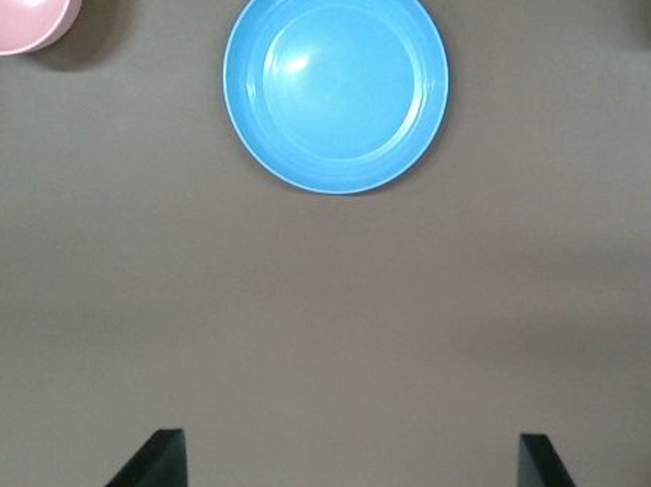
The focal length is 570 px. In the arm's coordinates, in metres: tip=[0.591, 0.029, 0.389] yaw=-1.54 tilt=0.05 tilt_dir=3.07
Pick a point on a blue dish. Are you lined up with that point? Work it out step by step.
Blue dish: at (337, 75)
Spot straight below the gripper: (381, 236)
Offset right in the image ~ -0.037 m
Offset up in the image ~ 0.151 m
Image right, in the arm's axes = (cos(yaw), sin(yaw)) = (cos(-1.54), sin(-1.54)) = (0.031, -1.000)
Image up, in the arm's axes = (-sin(yaw), cos(yaw)) = (1.000, 0.031)
Move = offset right * image right + offset up * image up = -0.037 * (0.031, -1.000) + 0.151 * (1.000, 0.031) = (0.150, 0.042) m
Goal = tip + move = (0.591, 0.029) + (0.150, 0.042) = (0.741, 0.071) m
Length of the move = sqrt(0.150**2 + 0.042**2) = 0.156 m
Lined up (within 0.02 m)? 0.156 >= 0.02, so no
